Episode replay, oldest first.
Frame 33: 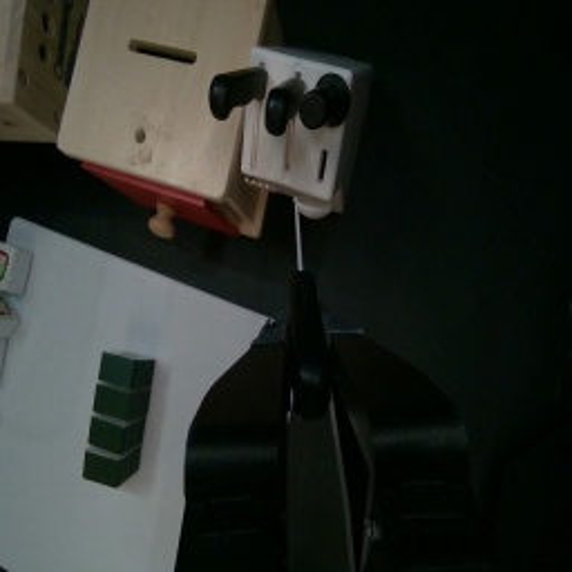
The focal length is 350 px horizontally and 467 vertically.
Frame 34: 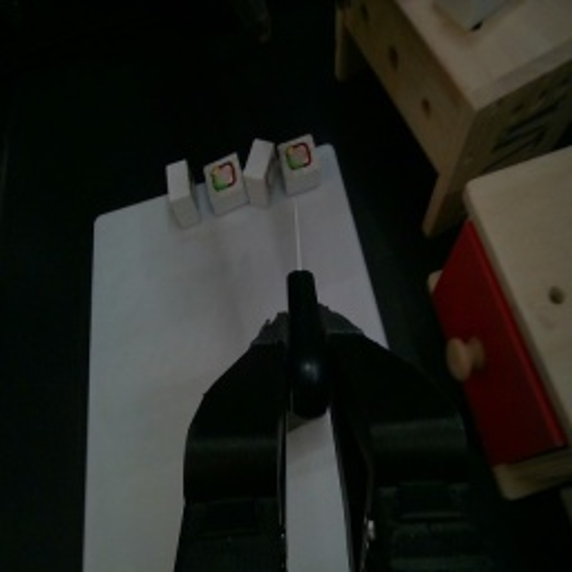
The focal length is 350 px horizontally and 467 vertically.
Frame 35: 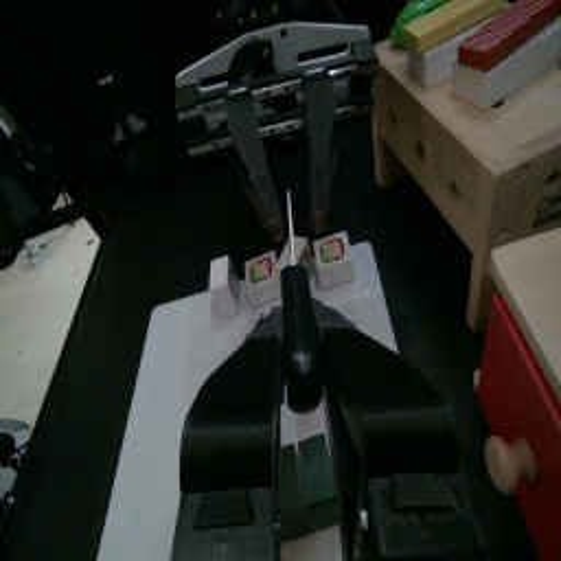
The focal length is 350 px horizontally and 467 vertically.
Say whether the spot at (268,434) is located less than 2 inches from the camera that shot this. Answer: No.
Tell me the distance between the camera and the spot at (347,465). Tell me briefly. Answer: 4.2 inches, roughly.
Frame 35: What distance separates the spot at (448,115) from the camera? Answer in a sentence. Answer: That's 9.6 inches.
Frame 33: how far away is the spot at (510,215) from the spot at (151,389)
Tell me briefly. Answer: 13.7 inches
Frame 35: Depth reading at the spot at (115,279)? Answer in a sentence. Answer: It's roughly 18.4 inches from the lens.
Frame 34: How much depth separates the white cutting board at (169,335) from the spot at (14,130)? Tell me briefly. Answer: Something like 4.7 inches.
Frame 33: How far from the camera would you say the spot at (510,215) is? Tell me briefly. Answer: Estimated at 11.7 inches.
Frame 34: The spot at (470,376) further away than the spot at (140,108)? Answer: No.
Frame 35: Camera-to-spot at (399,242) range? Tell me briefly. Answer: Maybe 14.1 inches.
